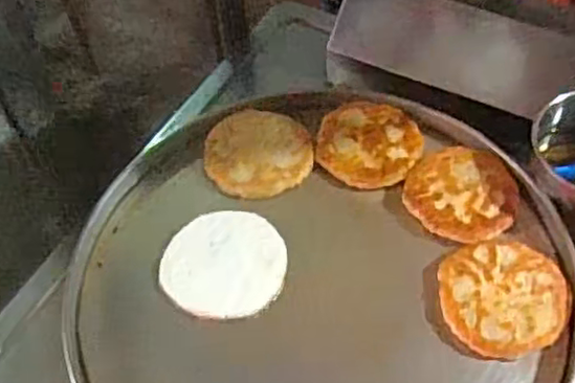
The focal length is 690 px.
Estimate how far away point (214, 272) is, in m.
0.743
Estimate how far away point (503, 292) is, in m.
0.688
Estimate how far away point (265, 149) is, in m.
0.821
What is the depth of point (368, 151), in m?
0.814
